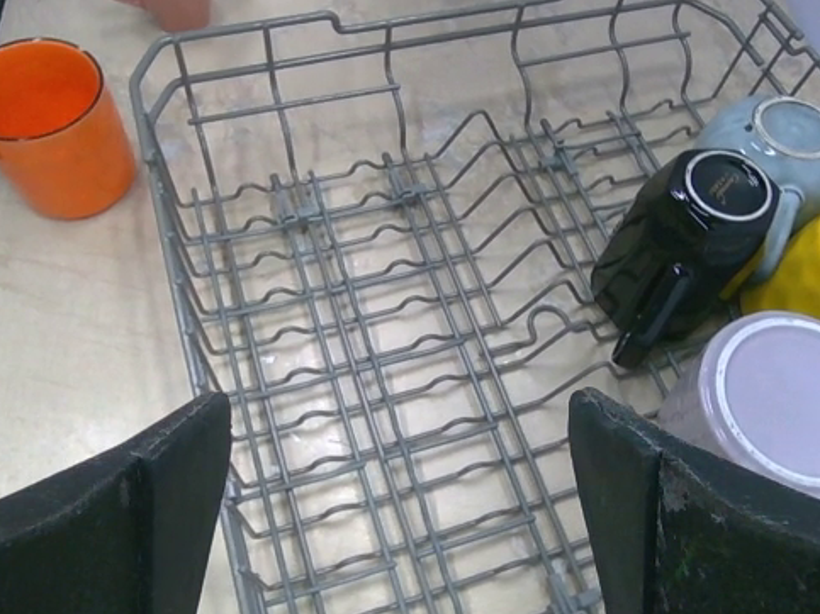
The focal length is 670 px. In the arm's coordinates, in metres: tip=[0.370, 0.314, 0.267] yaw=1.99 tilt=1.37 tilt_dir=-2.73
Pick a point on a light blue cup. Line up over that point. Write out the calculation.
Light blue cup: at (786, 134)
Where the gripper would land: (377, 563)
Error right in the image ≈ 0.248 m
Error up in the image ≈ 0.241 m
Image right, in the arm's axes = (cos(yaw), sin(yaw)) = (cos(1.99), sin(1.99)) = (-0.407, 0.913)
Image up, in the arm's axes = (-sin(yaw), cos(yaw)) = (-0.913, -0.407)
Move = error right · image right + error up · image up = 0.248 · (-0.407, 0.913) + 0.241 · (-0.913, -0.407) = (-0.321, 0.128) m
Goal = tip + move = (0.370, 0.314) + (-0.321, 0.128) = (0.049, 0.442) m
Length of the move = √((-0.321)² + 0.128²) = 0.346 m
Lined up already (within 0.02 m)? 0.346 ≥ 0.02, so no
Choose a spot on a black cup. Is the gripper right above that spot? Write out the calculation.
Black cup: at (688, 238)
Where the gripper would land: (377, 563)
Error right in the image ≈ 0.162 m
Error up in the image ≈ 0.153 m
Image right, in the arm's axes = (cos(yaw), sin(yaw)) = (cos(1.99), sin(1.99)) = (-0.407, 0.913)
Image up, in the arm's axes = (-sin(yaw), cos(yaw)) = (-0.913, -0.407)
Move = error right · image right + error up · image up = 0.162 · (-0.407, 0.913) + 0.153 · (-0.913, -0.407) = (-0.206, 0.086) m
Goal = tip + move = (0.370, 0.314) + (-0.206, 0.086) = (0.164, 0.400) m
Length of the move = √((-0.206)² + 0.086²) = 0.223 m
Lined up (within 0.02 m)? 0.223 ≥ 0.02, so no
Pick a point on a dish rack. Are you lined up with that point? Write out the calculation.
Dish rack: at (389, 195)
Where the gripper would land: (377, 563)
Error right in the image ≈ 0.005 m
Error up in the image ≈ 0.254 m
Image right, in the arm's axes = (cos(yaw), sin(yaw)) = (cos(1.99), sin(1.99)) = (-0.407, 0.913)
Image up, in the arm's axes = (-sin(yaw), cos(yaw)) = (-0.913, -0.407)
Move = error right · image right + error up · image up = 0.005 · (-0.407, 0.913) + 0.254 · (-0.913, -0.407) = (-0.234, -0.099) m
Goal = tip + move = (0.370, 0.314) + (-0.234, -0.099) = (0.136, 0.215) m
Length of the move = √((-0.234)² + (-0.099)²) = 0.254 m
Lined up (within 0.02 m)? 0.254 ≥ 0.02, so no
